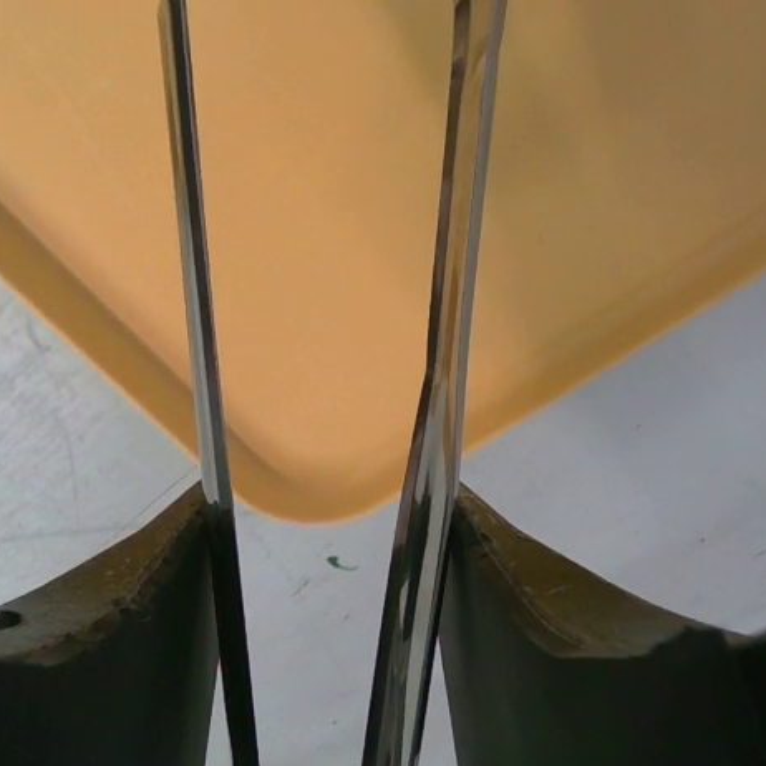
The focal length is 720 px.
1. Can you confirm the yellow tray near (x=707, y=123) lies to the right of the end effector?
yes
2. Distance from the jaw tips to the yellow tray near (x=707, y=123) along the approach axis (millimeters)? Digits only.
97
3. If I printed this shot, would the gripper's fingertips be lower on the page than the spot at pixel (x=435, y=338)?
yes
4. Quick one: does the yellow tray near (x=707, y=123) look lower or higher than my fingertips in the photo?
higher
